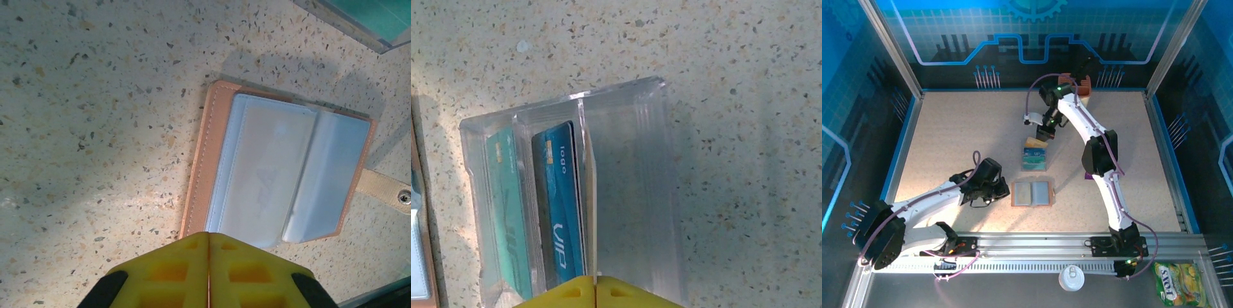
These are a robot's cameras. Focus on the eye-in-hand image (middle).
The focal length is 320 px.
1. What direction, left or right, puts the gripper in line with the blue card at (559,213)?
left
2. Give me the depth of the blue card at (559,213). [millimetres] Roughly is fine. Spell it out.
one hundred forty-seven millimetres
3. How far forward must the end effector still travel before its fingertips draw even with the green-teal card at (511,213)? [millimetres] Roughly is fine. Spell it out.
sixty-eight millimetres
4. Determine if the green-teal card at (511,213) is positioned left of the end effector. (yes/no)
yes
